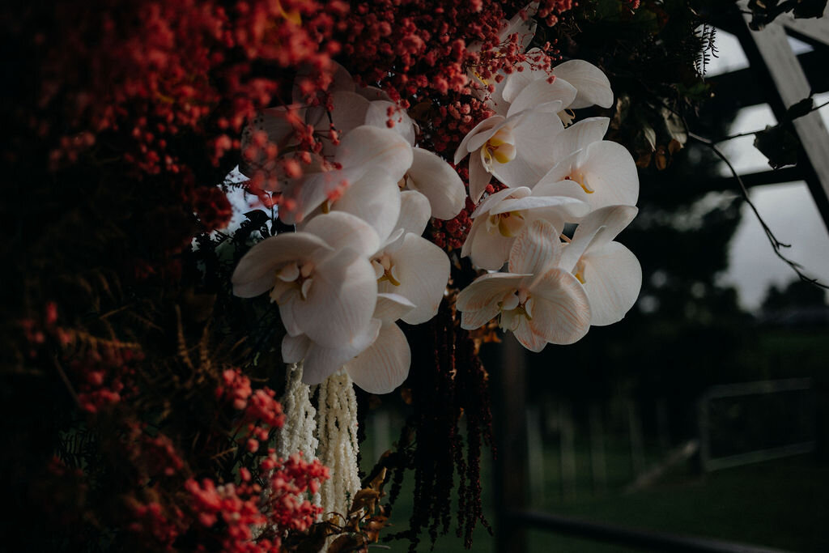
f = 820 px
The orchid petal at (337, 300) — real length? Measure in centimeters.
Taking its longest dimension, the orchid petal at (337, 300) measures about 6.7 cm.

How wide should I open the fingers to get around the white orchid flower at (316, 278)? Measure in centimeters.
The real-world width of the white orchid flower at (316, 278) is close to 9.7 cm.

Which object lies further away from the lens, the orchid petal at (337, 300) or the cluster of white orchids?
In this photo, of the orchid petal at (337, 300) and the cluster of white orchids, the more distant one is the cluster of white orchids.

